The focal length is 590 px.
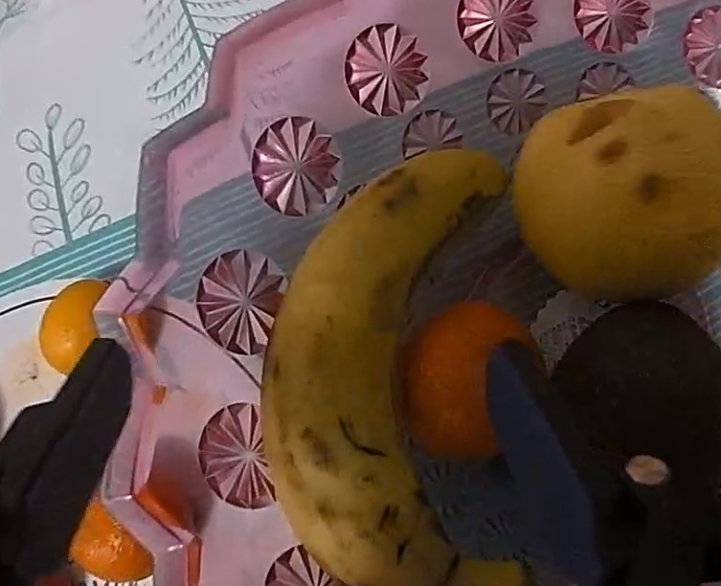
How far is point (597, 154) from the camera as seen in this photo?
14.4 centimetres

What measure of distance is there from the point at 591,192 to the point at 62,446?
13.2 centimetres

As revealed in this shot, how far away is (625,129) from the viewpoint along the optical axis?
141 mm

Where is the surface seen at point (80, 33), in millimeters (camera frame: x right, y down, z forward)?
(-136, -123, 242)

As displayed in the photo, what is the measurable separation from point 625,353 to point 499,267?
0.063m

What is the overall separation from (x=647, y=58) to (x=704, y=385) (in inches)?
4.53

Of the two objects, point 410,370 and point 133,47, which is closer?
point 410,370

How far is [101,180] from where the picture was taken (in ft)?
0.730

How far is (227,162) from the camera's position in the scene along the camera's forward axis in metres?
0.154

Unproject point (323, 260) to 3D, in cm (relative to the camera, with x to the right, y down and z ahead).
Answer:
(-0.9, -0.8, 14.9)

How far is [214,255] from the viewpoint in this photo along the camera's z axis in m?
0.154

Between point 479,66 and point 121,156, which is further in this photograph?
point 121,156

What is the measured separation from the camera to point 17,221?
0.727 ft

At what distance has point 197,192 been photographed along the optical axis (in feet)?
0.487

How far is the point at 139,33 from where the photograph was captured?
0.783 feet

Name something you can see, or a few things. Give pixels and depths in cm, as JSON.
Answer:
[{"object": "tangerine", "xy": [450, 378], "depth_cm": 15.5}, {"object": "banana", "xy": [354, 373], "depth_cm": 14.0}, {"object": "dark avocado", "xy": [651, 393], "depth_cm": 13.3}, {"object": "white plate", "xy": [0, 354], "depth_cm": 20.9}]

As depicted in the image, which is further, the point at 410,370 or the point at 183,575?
the point at 410,370

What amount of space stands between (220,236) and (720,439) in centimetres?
14.5
